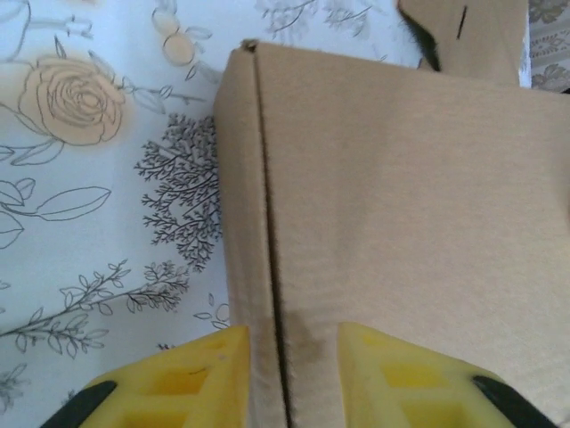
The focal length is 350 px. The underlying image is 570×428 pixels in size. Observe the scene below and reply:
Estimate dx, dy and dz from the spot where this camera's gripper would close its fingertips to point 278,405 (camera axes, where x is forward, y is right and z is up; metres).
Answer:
(0.002, -0.005, -0.019)

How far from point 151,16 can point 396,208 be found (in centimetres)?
10.9

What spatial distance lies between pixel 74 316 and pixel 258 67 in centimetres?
9.3

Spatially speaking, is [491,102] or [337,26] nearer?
[491,102]

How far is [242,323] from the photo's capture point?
11.5 cm

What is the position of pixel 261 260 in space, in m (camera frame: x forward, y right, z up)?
(0.100, -0.008, -0.013)

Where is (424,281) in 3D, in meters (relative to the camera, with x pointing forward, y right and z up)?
(0.121, 0.048, -0.023)

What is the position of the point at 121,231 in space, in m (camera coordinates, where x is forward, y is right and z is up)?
(0.112, -0.054, -0.005)

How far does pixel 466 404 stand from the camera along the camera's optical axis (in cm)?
5.6

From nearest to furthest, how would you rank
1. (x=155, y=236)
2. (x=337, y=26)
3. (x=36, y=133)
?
(x=36, y=133), (x=155, y=236), (x=337, y=26)

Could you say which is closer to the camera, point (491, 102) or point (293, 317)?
point (293, 317)

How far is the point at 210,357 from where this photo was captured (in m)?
0.07

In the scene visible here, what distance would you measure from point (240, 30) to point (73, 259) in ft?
0.37

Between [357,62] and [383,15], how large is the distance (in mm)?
145

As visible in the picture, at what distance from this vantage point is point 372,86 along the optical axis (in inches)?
4.90

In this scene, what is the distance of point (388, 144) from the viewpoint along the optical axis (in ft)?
0.40

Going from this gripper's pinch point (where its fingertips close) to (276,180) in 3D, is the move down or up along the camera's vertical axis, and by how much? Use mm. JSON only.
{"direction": "up", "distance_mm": 44}

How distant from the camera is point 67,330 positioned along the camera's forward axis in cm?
10.1

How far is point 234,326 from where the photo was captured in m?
0.09

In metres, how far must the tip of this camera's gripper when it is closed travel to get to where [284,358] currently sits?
0.008

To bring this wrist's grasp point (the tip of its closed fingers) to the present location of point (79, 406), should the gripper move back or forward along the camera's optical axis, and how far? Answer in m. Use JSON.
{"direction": "back", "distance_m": 0.037}

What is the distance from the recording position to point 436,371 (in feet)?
0.22

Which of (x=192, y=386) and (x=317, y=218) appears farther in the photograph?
(x=317, y=218)

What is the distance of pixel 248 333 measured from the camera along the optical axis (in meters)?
0.09

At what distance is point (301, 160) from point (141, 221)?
5.8 cm

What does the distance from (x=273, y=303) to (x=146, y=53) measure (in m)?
0.10

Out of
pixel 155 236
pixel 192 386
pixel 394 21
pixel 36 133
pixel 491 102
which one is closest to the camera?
pixel 192 386
